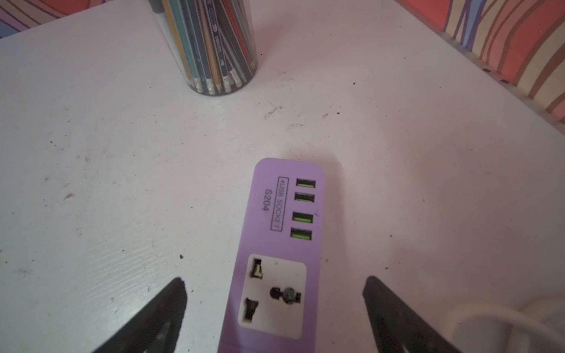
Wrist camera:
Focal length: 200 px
What's the spacing between the jaw tips and the purple power strip located at (x=281, y=244) in metres? No need to be exact.
=> 0.03 meters.
